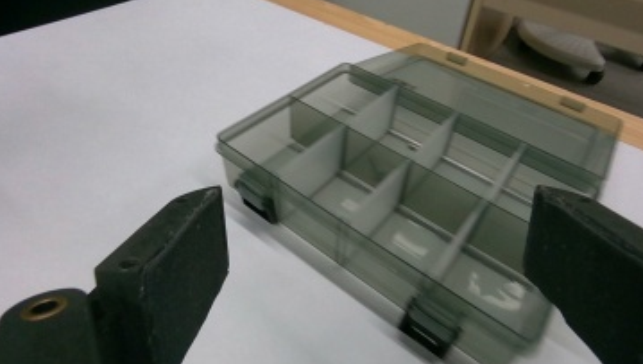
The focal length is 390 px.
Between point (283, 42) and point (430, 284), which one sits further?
point (283, 42)

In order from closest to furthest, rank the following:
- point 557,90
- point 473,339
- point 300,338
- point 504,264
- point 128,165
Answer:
point 473,339
point 300,338
point 504,264
point 128,165
point 557,90

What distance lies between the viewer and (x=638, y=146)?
33.8 centimetres

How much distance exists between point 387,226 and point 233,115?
15.8 cm

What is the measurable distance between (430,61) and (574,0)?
1.040 meters

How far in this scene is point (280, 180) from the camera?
0.208 meters

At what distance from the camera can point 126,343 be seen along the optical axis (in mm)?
66

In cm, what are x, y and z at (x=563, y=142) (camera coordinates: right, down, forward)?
(19.4, -3.2, 30.0)

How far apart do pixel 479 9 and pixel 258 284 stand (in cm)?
135.2

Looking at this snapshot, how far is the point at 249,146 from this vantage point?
0.843 ft

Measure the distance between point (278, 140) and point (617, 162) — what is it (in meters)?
0.263

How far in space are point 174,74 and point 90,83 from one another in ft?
0.224

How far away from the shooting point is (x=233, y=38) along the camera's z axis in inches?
16.13

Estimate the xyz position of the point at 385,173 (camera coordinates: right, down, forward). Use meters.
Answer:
(0.041, -0.006, 0.242)

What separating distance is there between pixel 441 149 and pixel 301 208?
12.0cm

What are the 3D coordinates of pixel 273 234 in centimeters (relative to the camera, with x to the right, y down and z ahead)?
(-2.9, 3.1, 23.6)

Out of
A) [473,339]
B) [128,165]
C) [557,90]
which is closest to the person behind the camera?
[473,339]

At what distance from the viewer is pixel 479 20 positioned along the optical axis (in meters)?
1.315

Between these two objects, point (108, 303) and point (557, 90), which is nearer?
point (108, 303)

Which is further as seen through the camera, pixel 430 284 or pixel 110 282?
pixel 430 284

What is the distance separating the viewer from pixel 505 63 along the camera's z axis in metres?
1.679

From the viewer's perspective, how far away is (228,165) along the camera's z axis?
238mm

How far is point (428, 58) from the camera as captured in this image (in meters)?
0.383
